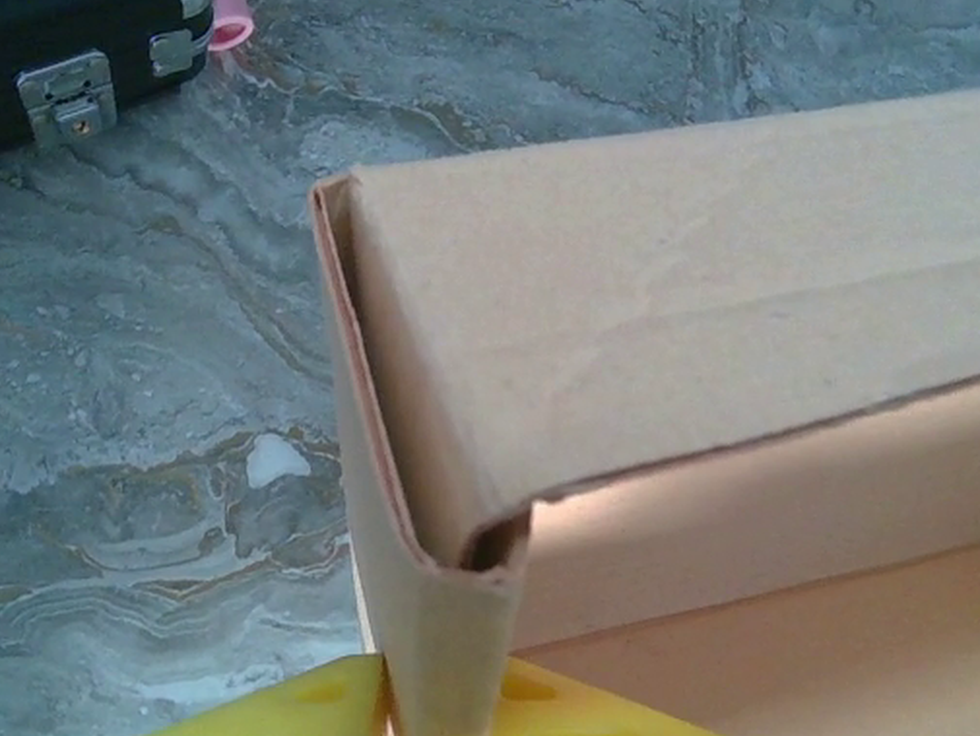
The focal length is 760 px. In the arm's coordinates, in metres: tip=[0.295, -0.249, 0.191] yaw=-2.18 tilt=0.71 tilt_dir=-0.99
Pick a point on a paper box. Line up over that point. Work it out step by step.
Paper box: pixel (691, 369)
Where the gripper would land: (263, 616)
Offset right in the picture ≈ 0.012 m
Offset up in the picture ≈ 0.032 m
Picture right, in the arm's axes = (cos(yaw), sin(yaw)) = (cos(-2.18), sin(-2.18)) = (-0.572, -0.820)
Picture up, in the arm's axes = (-sin(yaw), cos(yaw)) = (0.820, -0.572)
Move = offset right × picture right + offset up × picture up = 0.012 × (-0.572, -0.820) + 0.032 × (0.820, -0.572) = (0.019, -0.028) m
Target = tip + move = (0.295, -0.249) + (0.019, -0.028) = (0.314, -0.277) m
Length of the move = √(0.019² + (-0.028)²) = 0.034 m
Lined up to begin with (within 0.02 m)? 0.034 ≥ 0.02, so no
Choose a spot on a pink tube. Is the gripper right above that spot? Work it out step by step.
Pink tube: pixel (233, 18)
Where the gripper would land: (263, 616)
Offset right in the picture ≈ -0.022 m
Offset up in the picture ≈ 0.205 m
Picture right, in the arm's axes = (cos(yaw), sin(yaw)) = (cos(-2.18), sin(-2.18)) = (-0.572, -0.820)
Picture up, in the arm's axes = (-sin(yaw), cos(yaw)) = (0.820, -0.572)
Move = offset right × picture right + offset up × picture up = -0.022 × (-0.572, -0.820) + 0.205 × (0.820, -0.572) = (0.181, -0.099) m
Target = tip + move = (0.295, -0.249) + (0.181, -0.099) = (0.476, -0.348) m
Length of the move = √(0.181² + (-0.099)²) = 0.206 m
Lined up (within 0.02 m)? 0.206 ≥ 0.02, so no
